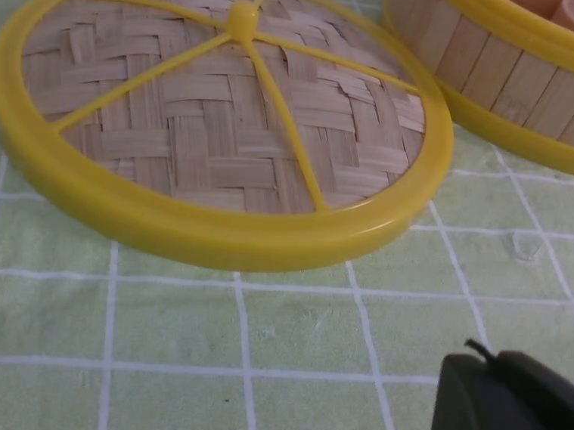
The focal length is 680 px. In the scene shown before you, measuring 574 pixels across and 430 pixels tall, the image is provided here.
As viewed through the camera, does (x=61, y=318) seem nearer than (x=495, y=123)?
Yes

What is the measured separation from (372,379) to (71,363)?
113 mm

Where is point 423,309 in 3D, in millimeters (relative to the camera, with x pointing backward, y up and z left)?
(-296, -40, -57)

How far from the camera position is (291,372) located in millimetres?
257

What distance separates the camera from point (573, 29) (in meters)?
0.361

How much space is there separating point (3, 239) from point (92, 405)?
83mm

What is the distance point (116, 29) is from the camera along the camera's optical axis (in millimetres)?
338

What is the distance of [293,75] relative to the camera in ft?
1.111

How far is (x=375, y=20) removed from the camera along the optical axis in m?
0.461

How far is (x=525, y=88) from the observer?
1.194 ft

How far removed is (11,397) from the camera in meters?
0.221

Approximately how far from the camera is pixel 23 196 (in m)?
0.285

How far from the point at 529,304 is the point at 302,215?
11.1 cm

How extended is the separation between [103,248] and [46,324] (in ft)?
0.142

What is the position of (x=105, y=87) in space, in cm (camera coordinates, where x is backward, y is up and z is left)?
(-30.8, 5.9, 8.3)

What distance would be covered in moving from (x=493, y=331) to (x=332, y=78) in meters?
0.142

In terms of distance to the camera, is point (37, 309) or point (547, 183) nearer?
point (37, 309)

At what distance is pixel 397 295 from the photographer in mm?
298

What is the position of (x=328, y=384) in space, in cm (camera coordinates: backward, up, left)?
(-25.7, -6.4, -1.5)

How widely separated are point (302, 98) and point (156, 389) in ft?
0.521

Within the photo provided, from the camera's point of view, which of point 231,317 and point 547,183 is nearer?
point 231,317
